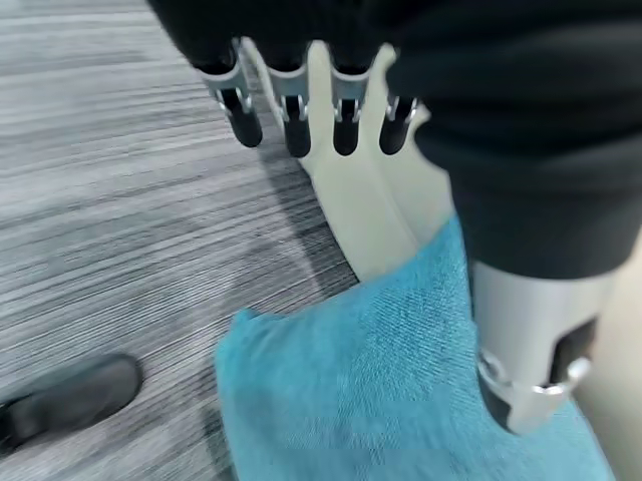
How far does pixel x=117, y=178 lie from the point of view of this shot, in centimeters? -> about 57.4 centimeters
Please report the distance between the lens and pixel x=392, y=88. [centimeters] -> about 6.3 centimeters
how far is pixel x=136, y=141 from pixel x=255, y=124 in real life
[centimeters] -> about 57.8 centimeters
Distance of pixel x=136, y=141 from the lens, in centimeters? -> about 60.6 centimeters
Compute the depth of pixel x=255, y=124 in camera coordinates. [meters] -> about 0.159 meters
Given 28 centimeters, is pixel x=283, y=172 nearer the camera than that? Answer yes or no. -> no
